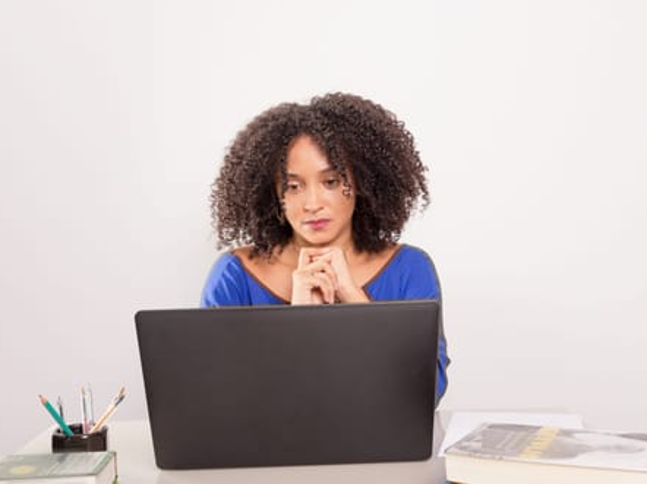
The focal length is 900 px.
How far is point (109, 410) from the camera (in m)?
1.409
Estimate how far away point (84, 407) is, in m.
1.412
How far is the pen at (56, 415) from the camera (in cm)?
138.9
